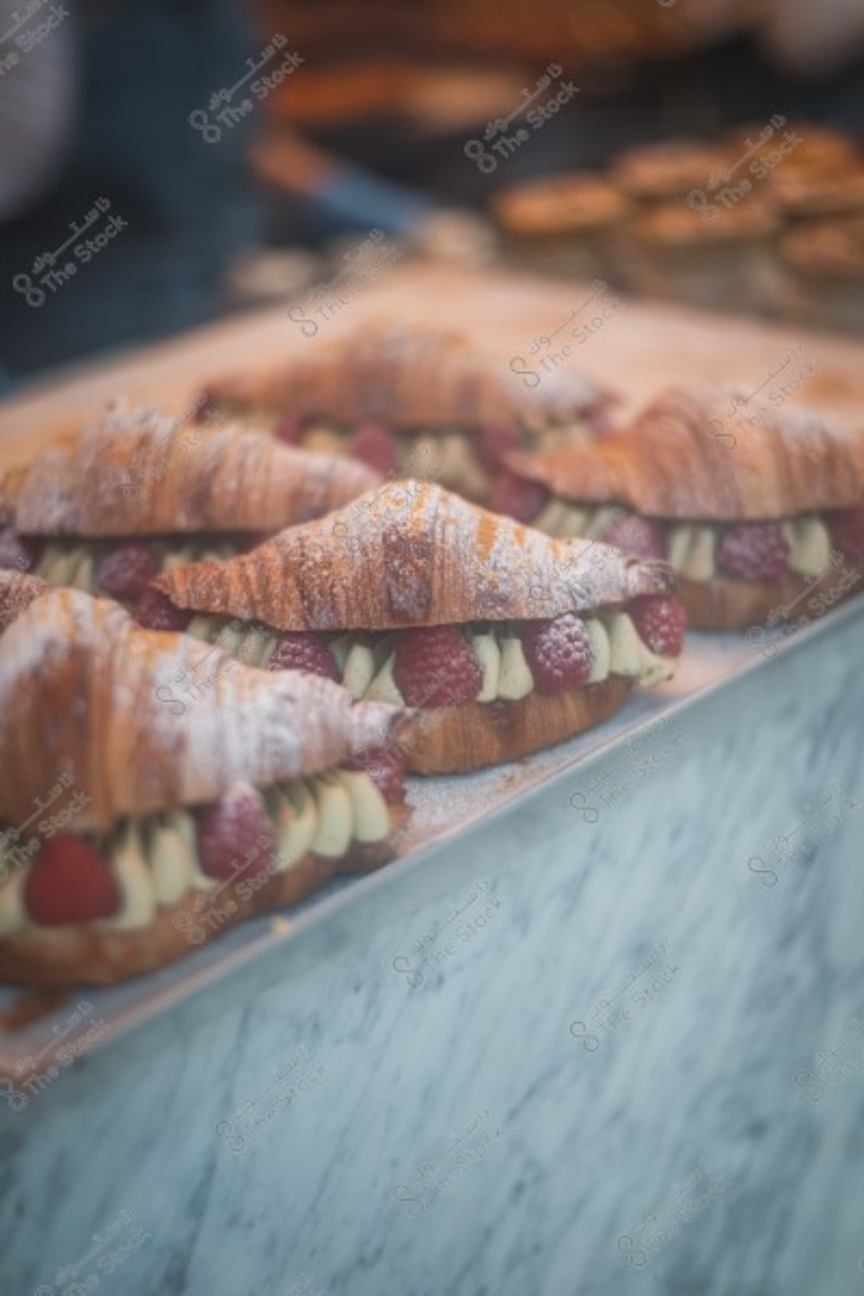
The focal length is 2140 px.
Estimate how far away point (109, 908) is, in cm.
50.4
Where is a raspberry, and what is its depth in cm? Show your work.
Pixel: (236, 837)
Edges: (234, 878), (238, 785)
Size in pixels = √((238 - 234)² + (878 - 785)²) = 93 px
Actual size ≈ 2.2 cm
Depth = focal length × actual size / size in pixels = 2140 × 2.2 / 93 = 50.6 cm
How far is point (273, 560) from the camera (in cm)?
58.8
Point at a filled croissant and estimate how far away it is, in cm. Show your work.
Pixel: (448, 621)
Edges: (163, 577), (677, 655)
Size in pixels = √((677 - 163)² + (655 - 577)²) = 520 px
Actual size ≈ 14.1 cm
Depth = focal length × actual size / size in pixels = 2140 × 14.1 / 520 = 58.0 cm
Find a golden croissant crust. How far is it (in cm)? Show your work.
Pixel: (413, 569)
Edges: (154, 582), (664, 564)
Size in pixels = √((664 - 154)² + (582 - 564)²) = 510 px
Actual size ≈ 13.8 cm
Depth = focal length × actual size / size in pixels = 2140 × 13.8 / 510 = 57.9 cm
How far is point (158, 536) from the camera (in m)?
0.633
